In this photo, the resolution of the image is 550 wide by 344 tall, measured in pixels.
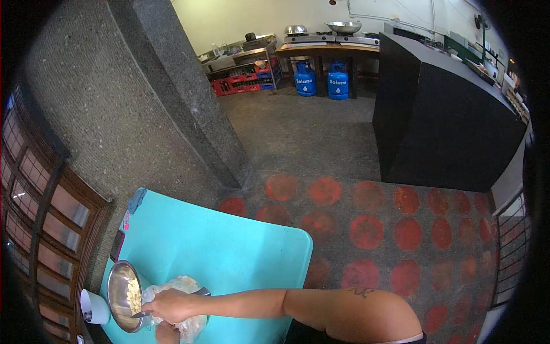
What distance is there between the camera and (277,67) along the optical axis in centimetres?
246.6

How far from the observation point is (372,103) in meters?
1.707

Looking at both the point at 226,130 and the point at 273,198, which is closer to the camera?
the point at 226,130

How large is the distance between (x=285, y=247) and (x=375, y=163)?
143.2 centimetres

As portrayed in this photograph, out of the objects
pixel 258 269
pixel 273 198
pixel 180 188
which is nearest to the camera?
pixel 258 269

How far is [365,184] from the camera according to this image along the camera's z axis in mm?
1266

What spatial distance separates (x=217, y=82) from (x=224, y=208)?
2548 millimetres

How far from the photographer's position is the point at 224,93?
9.881 ft

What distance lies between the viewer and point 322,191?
50.38 inches

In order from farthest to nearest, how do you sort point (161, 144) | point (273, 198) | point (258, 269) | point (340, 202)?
point (273, 198)
point (340, 202)
point (161, 144)
point (258, 269)

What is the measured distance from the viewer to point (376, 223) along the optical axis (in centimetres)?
103.9

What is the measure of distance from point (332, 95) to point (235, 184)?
1.694m

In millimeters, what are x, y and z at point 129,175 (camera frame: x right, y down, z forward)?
(-732, -10, 708)

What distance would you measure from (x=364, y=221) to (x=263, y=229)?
2.990 feet

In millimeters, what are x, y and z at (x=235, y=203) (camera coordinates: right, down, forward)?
(-270, 212, 1398)

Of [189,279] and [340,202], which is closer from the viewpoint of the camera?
[189,279]

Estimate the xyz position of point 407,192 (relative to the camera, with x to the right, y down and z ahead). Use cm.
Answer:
(109.9, 12.7, 108.2)

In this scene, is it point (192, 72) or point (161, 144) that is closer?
point (192, 72)

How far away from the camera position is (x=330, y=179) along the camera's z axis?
4.369 feet

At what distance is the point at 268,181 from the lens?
147.4 cm

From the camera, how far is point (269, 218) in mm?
1252

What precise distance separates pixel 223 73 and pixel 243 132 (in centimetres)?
146.4

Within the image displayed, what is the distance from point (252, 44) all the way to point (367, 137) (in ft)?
7.049
